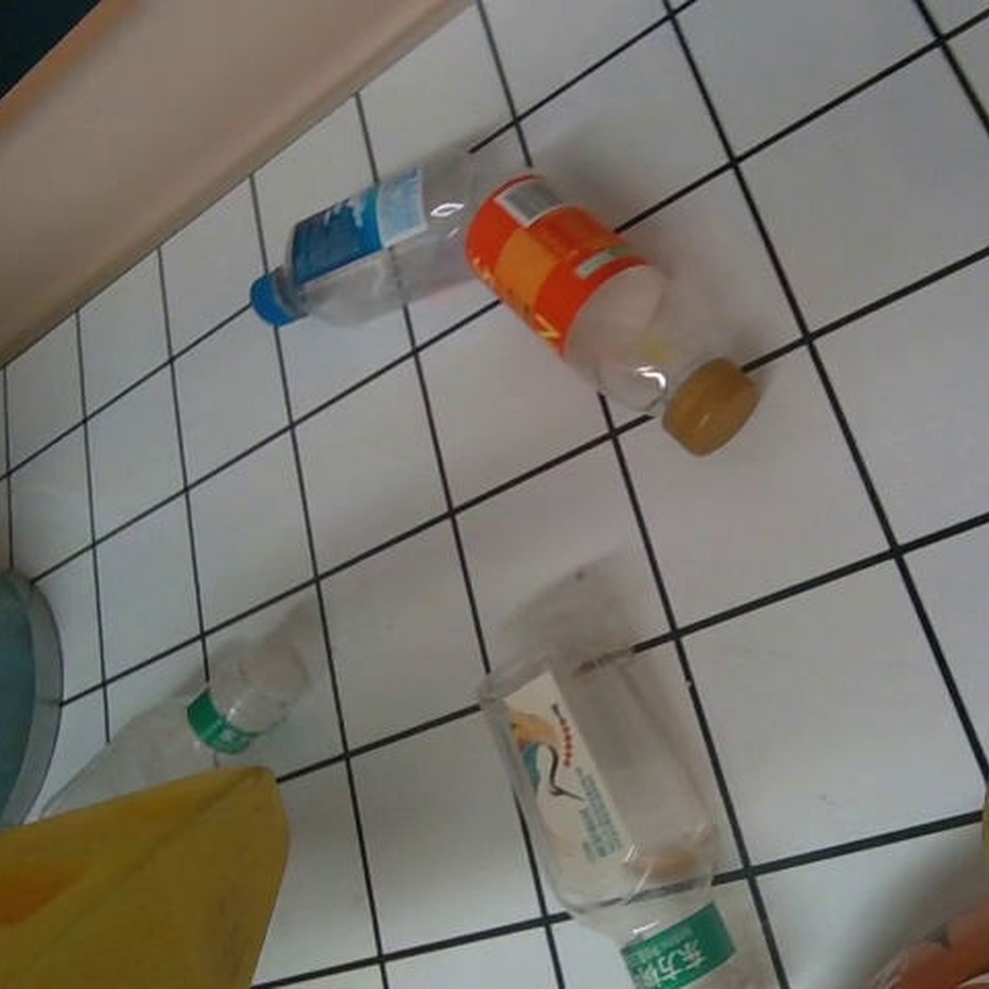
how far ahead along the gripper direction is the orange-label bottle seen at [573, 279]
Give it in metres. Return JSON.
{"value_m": 0.282}
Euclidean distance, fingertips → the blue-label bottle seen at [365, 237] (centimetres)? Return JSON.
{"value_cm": 38.2}
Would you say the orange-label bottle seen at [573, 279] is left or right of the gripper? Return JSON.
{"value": "left"}
